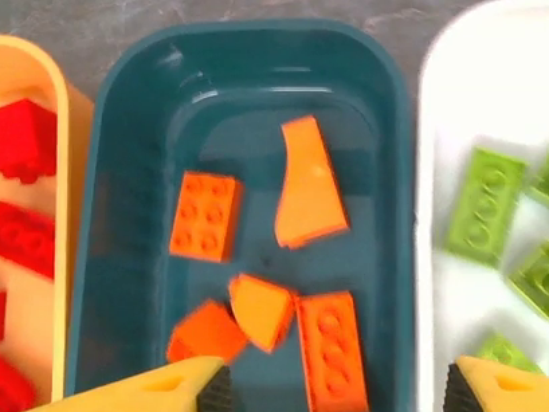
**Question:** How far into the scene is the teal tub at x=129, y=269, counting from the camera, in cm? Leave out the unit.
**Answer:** 30.9

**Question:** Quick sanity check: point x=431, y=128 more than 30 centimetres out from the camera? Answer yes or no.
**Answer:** No.

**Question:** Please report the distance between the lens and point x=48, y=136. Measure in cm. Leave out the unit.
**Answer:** 34.0

